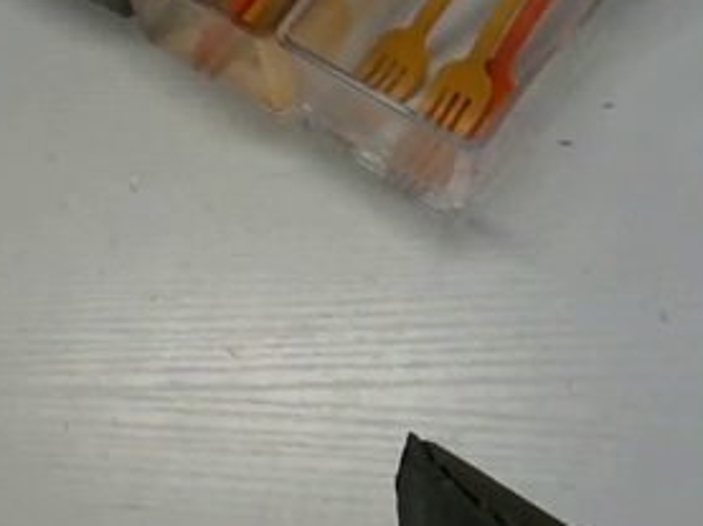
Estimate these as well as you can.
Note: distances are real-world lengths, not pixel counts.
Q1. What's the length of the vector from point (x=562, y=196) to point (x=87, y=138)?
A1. Estimated: 0.186 m.

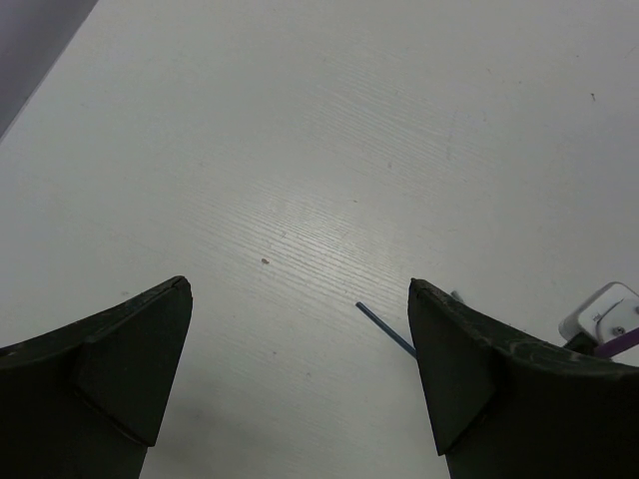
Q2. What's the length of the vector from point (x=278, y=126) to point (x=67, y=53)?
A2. Estimated: 0.209 m.

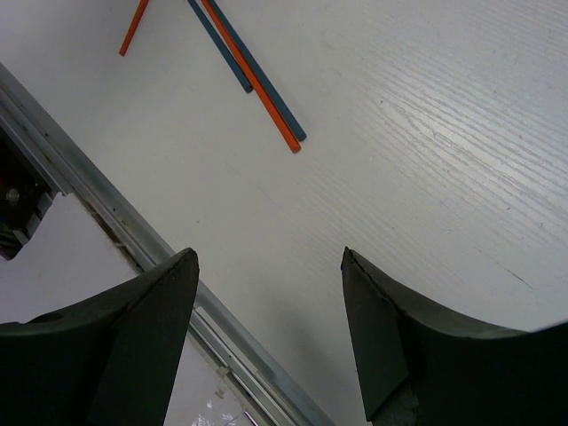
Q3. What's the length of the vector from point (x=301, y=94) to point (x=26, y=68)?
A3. Estimated: 0.349 m.

